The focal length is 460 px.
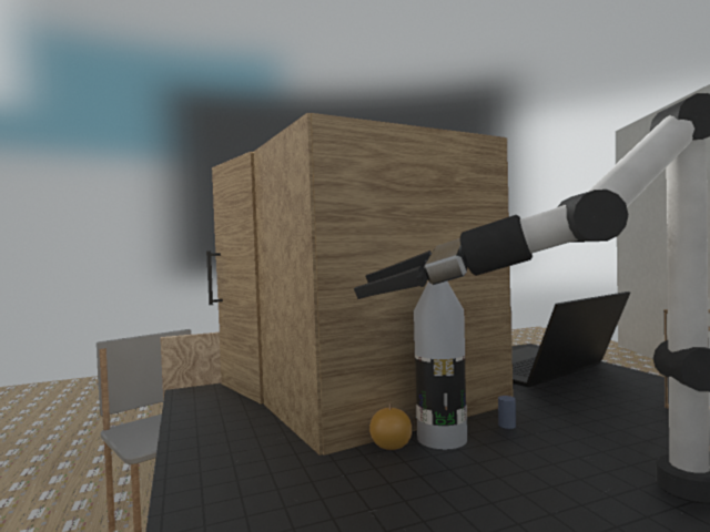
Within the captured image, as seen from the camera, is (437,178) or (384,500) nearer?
(384,500)

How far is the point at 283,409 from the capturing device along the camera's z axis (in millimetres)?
926

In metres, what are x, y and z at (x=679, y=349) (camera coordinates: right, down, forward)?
(0.433, 0.112, 0.610)

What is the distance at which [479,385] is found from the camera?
94.0cm

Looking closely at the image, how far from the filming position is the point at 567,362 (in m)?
1.173

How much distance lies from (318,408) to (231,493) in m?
0.185

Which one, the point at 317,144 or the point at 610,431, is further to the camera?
the point at 610,431

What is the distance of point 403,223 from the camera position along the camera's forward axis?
844 mm

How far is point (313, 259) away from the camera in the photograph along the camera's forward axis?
76.2 cm

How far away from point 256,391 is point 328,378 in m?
0.345

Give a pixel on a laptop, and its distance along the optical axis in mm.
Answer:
[570, 339], 1131 mm

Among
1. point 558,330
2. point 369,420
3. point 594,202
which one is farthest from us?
point 558,330

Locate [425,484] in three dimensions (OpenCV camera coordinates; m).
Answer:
(0.102, 0.319, 0.664)

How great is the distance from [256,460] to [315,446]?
10.0 cm

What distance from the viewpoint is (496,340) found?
0.961m

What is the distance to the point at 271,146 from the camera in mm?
919

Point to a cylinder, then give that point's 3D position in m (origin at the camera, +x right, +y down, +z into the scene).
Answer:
(507, 411), at (0.286, 0.274, 0.857)

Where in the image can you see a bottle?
[440,368]

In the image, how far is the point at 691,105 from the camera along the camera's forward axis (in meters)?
0.579

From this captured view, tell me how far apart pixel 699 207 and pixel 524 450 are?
0.452 m
